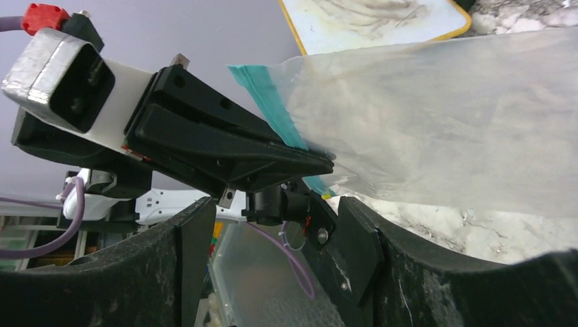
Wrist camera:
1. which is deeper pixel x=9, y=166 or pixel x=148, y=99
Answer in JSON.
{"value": "pixel x=9, y=166"}
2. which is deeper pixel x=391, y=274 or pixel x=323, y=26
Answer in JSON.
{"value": "pixel x=323, y=26"}
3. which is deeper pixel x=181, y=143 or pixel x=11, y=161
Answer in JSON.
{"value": "pixel x=11, y=161"}
